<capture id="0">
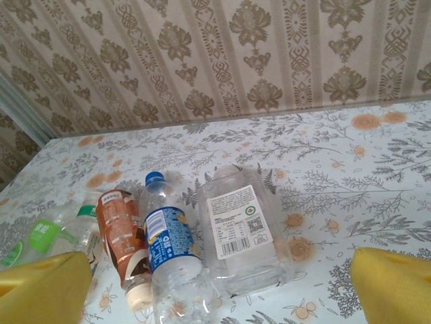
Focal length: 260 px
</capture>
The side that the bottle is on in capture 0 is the left.
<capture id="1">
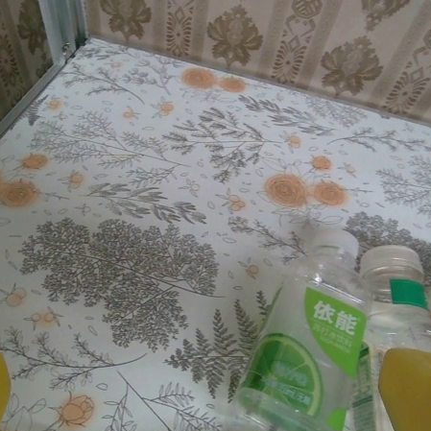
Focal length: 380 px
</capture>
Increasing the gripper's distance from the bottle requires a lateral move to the left.
